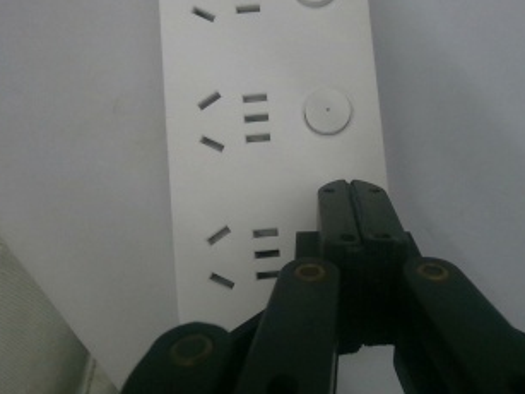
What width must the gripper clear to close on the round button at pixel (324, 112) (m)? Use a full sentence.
A grasp on the round button at pixel (324, 112) requires a jaw opening of about 0.014 m.

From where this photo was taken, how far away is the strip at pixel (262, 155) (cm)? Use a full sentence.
The estimated depth of the strip at pixel (262, 155) from the camera is 11.4 cm.

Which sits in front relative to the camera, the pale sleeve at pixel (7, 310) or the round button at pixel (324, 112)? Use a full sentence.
Of the pale sleeve at pixel (7, 310) and the round button at pixel (324, 112), nearest the camera position is the round button.

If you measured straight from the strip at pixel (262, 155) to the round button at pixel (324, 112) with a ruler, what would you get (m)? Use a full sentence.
The distance of the strip at pixel (262, 155) from the round button at pixel (324, 112) is about 0.023 m.

